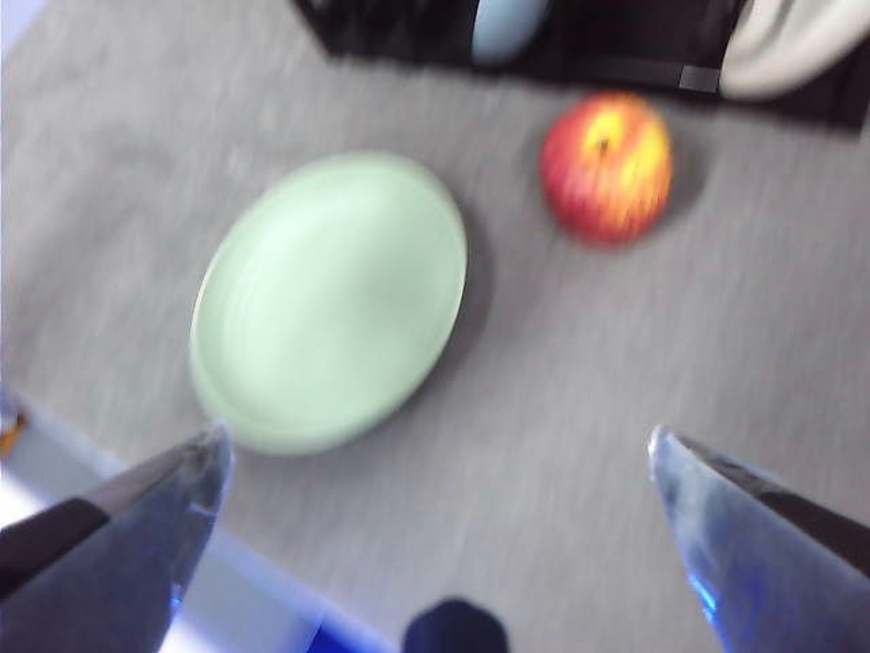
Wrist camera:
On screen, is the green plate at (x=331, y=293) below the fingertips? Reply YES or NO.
NO
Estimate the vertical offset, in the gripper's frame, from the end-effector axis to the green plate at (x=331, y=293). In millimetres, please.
Down by 63 millimetres
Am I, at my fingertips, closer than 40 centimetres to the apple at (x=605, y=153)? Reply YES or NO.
YES
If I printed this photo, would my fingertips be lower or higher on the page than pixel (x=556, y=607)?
Higher
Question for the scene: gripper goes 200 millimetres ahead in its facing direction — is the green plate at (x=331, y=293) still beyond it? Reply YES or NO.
YES
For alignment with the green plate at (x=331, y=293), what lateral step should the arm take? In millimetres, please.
Left by 80 millimetres
